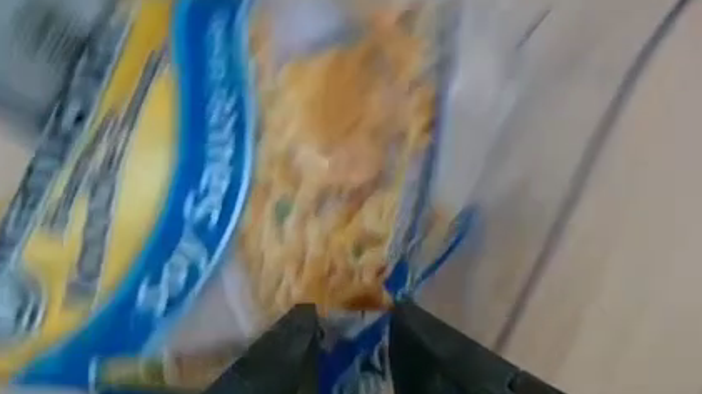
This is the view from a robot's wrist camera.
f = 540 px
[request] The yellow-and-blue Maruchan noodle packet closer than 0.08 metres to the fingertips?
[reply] yes
